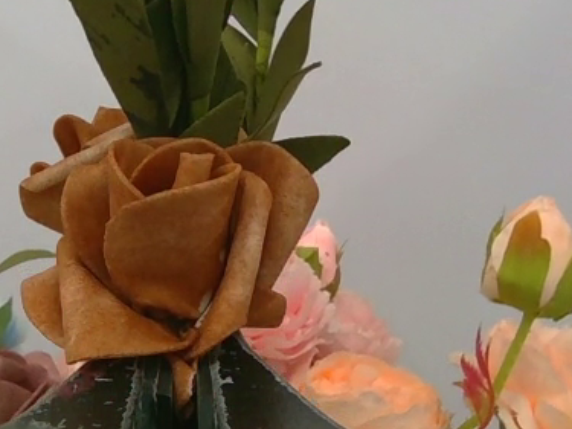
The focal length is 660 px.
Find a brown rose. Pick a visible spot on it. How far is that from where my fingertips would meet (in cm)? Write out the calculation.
Where the fingertips would meet: pixel (184, 305), depth ≈ 14.9 cm
Brown rose: pixel (185, 212), depth ≈ 9.8 cm
Ahead = object depth - fingertip depth = 9.8 - 14.9 = -5.1 cm
Right of the fingertips ≈ 0.2 cm
Down from the fingertips ≈ -2.1 cm
Distance = √(ahead² + right² + down²) = √((-5.1)² + 0.2² + (-2.1)²) = 5.5 cm
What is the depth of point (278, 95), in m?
0.136
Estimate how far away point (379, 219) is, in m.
0.510
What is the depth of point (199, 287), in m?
0.104
